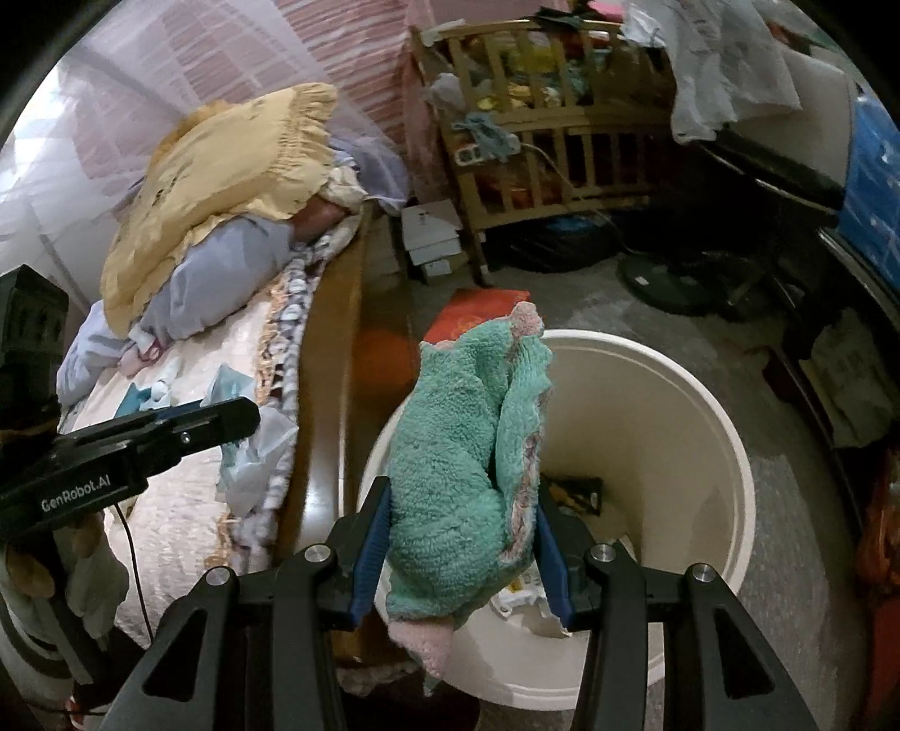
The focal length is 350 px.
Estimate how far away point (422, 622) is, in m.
0.09
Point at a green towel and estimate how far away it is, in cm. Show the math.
Location: (466, 450)
Edges: (389, 479), (537, 496)
Size in the image = √((537 - 389)² + (496 - 479)²) = 149 px
Physical size ≈ 4.7 cm
Distance = focal length × physical size / size in the image = 350 × 4.7 / 149 = 11.0 cm
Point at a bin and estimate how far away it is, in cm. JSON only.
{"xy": [702, 405], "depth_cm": 20.2}
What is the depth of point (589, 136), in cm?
71.0
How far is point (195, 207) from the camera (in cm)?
36.7
